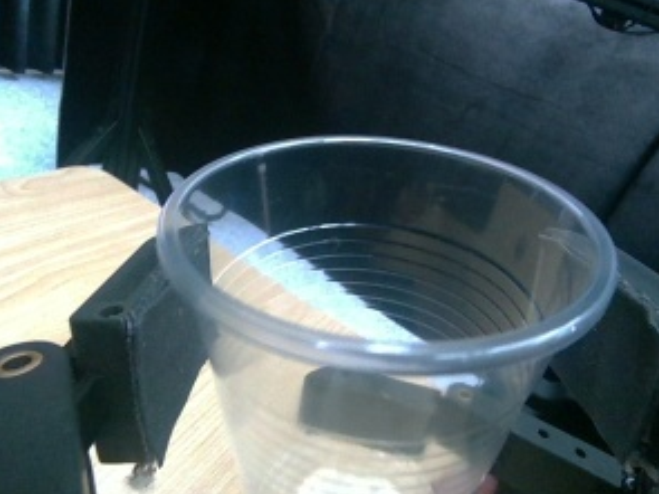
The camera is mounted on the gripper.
<question>Need depth of the point at column 115, row 52 from the camera. (in m) Reply in plain English.</question>
<answer>It's about 1.24m away.</answer>
<question>Need depth of the point at column 608, row 479 from the camera. (in m) Reply in plain English.</question>
<answer>It's about 0.13m away.</answer>
<question>Need depth of the point at column 45, row 97 from the camera. (in m) Reply in plain English.</question>
<answer>It's about 2.02m away.</answer>
<question>Need depth of the point at column 316, row 99 from the camera. (in m) Reply in plain English.</question>
<answer>It's about 1.24m away.</answer>
